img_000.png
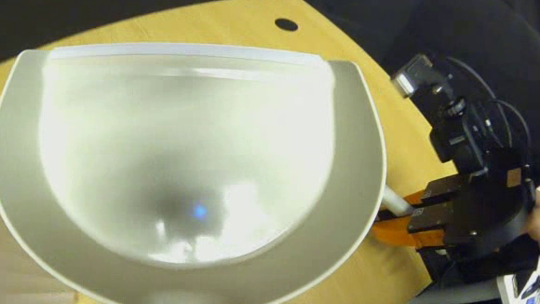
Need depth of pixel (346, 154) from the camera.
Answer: Looks like 6.5 in.
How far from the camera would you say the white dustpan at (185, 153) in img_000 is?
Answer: Its depth is about 6.1 in.
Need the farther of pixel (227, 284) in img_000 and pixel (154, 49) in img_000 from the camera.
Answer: Pixel (154, 49) in img_000, by depth.
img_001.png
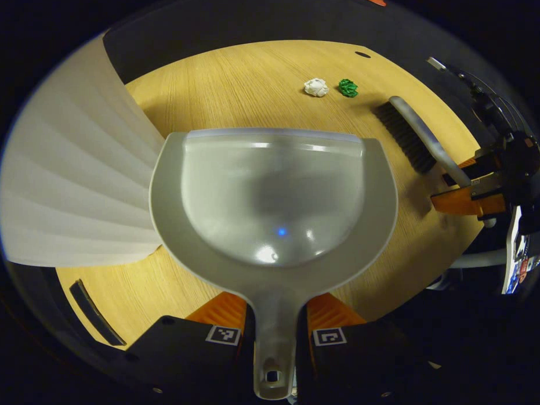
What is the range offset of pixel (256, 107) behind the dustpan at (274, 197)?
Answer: About 3.2 in.
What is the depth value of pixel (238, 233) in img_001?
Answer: Close to 5.8 in.
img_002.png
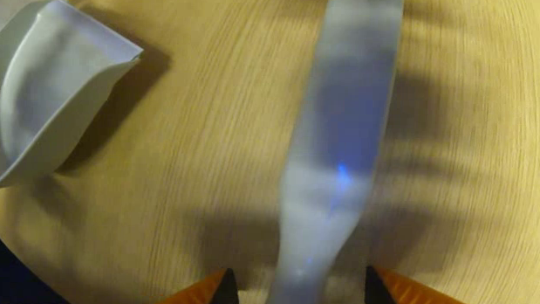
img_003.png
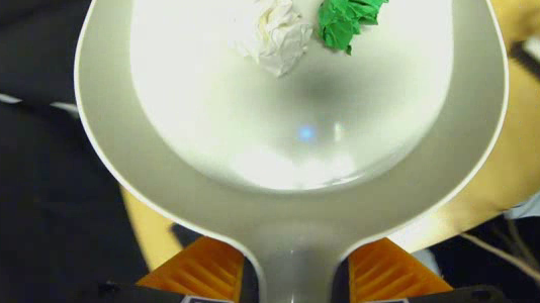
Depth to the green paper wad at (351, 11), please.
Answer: 5.3 in from the camera.
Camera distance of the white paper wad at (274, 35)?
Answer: Somewhere near 5.6 in.
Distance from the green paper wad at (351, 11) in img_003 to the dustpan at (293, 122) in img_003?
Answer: I'd say 2.7 in.
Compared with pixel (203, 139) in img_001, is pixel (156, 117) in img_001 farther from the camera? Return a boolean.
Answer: true
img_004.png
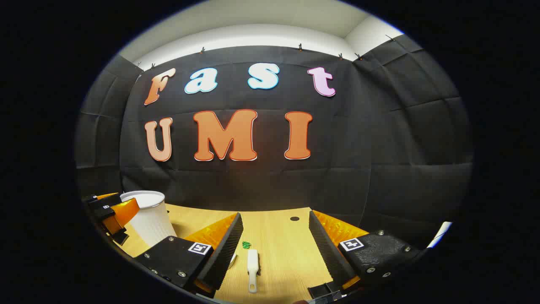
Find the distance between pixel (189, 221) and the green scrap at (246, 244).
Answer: About 13.9 in.
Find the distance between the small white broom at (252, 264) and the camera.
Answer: 11.2 in from the camera.
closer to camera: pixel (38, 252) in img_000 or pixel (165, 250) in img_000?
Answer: The nearer one is pixel (38, 252) in img_000.
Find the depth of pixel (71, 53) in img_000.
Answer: Close to 5.1 in.
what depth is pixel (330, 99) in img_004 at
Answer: Estimated at 29.5 in.
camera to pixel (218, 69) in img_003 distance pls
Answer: It's roughly 6.0 in from the lens.
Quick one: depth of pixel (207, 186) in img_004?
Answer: Roughly 28.5 in from the viewpoint.
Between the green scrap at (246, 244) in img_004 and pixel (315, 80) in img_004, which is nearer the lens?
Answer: Pretty sure it's the green scrap at (246, 244) in img_004.
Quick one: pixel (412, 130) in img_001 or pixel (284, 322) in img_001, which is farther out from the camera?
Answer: It would be pixel (412, 130) in img_001.
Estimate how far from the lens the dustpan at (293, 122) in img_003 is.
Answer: The camera is 6.0 in from the dustpan at (293, 122) in img_003.
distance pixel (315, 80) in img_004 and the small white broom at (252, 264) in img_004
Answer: Close to 43.5 in.
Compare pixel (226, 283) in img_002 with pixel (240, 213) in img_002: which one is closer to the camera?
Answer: Should be pixel (226, 283) in img_002.
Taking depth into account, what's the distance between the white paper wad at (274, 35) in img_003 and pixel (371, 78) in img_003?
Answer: Just about 2.1 in.
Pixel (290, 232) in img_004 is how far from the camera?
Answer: I'd estimate 20.4 in.
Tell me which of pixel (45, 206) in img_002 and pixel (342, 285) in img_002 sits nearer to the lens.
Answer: The closer one is pixel (342, 285) in img_002.
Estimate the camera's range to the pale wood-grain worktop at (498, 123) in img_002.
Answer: The depth is 5.2 in.
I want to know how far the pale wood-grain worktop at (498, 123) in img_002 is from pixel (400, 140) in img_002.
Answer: Straight line: 2.7 in.
